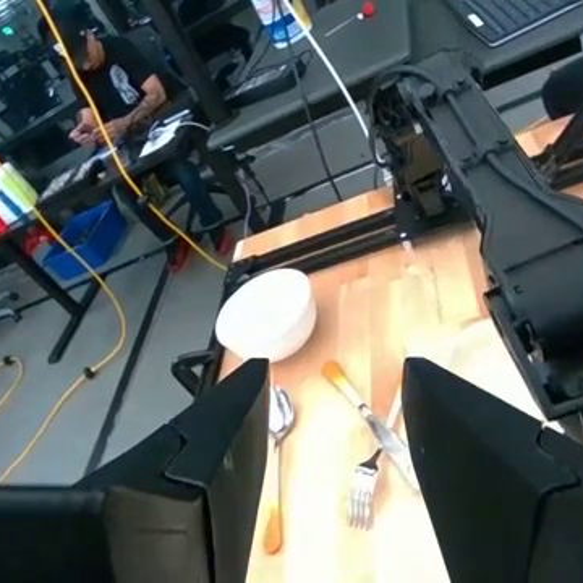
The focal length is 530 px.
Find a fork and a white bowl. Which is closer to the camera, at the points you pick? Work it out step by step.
Fork: at (363, 478), depth ≈ 53.3 cm
White bowl: at (266, 316), depth ≈ 76.2 cm
Depths: 53.3 < 76.2
Closer: fork
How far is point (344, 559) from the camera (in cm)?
50.4
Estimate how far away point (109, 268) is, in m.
3.53
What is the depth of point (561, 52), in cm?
90.0
